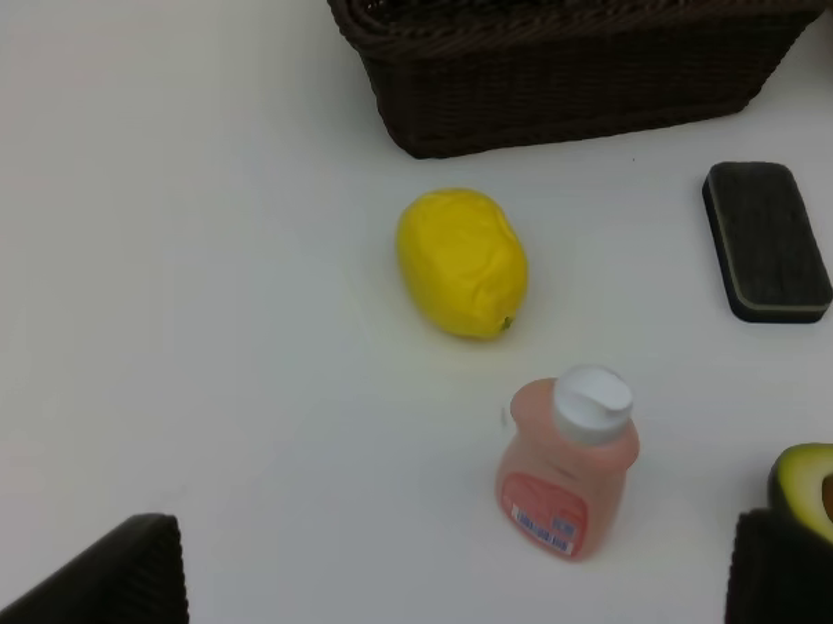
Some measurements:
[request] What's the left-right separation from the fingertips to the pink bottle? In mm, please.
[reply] 50 mm right
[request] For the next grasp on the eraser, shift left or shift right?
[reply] right
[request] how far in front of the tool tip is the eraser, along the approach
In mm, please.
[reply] approximately 341 mm
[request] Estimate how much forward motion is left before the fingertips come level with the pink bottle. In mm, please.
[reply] approximately 183 mm
